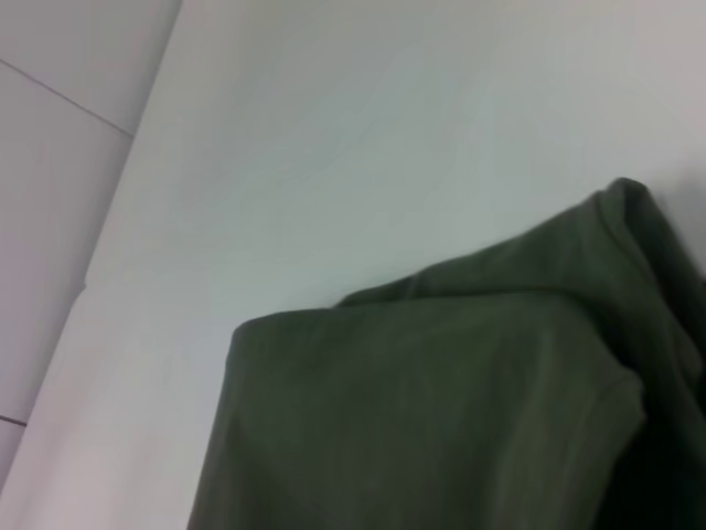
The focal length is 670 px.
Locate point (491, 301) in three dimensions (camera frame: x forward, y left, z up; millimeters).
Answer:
(231, -46, -12)

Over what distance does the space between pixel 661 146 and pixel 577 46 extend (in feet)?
0.27

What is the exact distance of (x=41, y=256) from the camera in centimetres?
78.6

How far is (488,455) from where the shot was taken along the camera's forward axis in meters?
0.20

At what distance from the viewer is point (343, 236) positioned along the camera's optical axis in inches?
15.64

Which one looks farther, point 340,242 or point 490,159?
point 340,242

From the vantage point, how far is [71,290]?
2.633 ft

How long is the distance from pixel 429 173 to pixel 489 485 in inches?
7.83

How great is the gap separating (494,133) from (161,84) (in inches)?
26.06

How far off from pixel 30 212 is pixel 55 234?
0.04 m

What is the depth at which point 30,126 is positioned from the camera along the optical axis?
0.80m

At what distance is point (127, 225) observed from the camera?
746 millimetres

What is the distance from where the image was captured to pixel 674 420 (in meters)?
0.19

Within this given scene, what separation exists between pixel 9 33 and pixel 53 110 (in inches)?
3.92

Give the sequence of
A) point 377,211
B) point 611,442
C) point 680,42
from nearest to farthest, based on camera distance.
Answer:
point 611,442, point 680,42, point 377,211

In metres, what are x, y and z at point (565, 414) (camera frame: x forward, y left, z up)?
(0.188, -0.057, -0.041)

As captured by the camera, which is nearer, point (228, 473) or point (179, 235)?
point (228, 473)

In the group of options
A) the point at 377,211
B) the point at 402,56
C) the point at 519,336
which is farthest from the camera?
the point at 402,56

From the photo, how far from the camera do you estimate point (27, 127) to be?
0.80 meters

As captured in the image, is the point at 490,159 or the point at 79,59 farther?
the point at 79,59

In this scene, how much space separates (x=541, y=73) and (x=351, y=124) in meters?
0.15

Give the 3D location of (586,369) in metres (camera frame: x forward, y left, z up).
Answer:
(0.190, -0.064, -0.029)

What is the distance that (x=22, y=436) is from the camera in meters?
0.72
